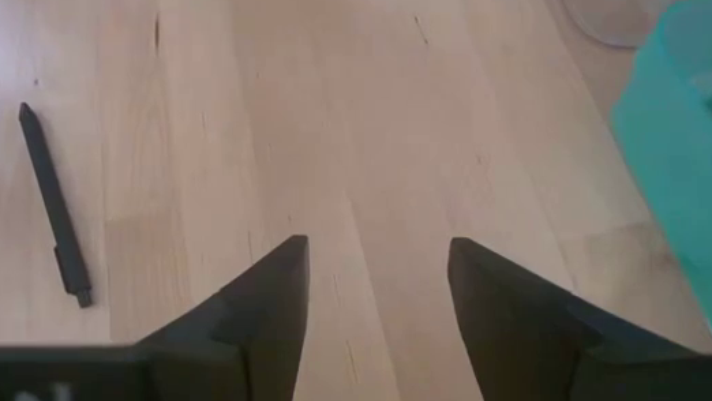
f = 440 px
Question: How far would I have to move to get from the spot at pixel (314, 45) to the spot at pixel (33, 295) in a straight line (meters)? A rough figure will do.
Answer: 0.22 meters.

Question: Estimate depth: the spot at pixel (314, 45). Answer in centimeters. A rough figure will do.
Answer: 27 centimeters.

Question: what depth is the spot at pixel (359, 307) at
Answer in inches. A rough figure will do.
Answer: 9 inches.

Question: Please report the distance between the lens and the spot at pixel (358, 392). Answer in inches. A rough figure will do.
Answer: 8 inches.

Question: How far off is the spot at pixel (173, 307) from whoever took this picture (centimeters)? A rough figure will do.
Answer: 23 centimeters.

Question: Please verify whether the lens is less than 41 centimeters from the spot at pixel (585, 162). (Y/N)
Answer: Y.

